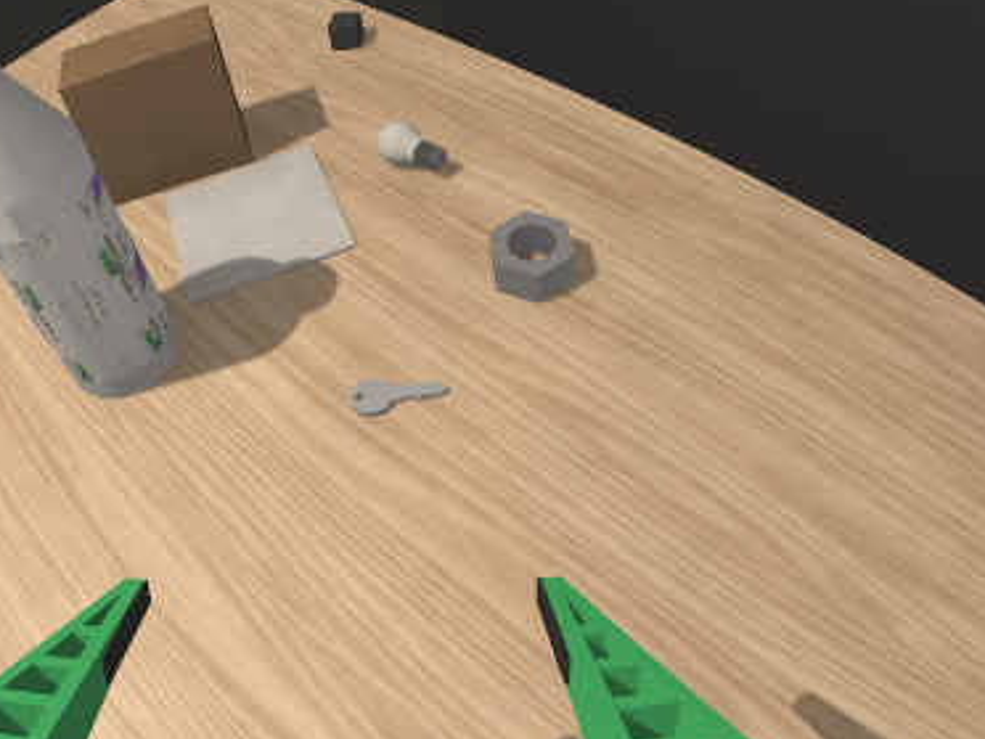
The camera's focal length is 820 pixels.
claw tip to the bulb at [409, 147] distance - 33 centimetres
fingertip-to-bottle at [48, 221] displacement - left 12 centimetres, up 7 centimetres, forward 16 centimetres
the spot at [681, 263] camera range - 40 centimetres
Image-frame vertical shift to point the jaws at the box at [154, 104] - up
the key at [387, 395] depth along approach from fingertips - 21 centimetres
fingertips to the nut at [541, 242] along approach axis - 26 centimetres
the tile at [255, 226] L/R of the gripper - left
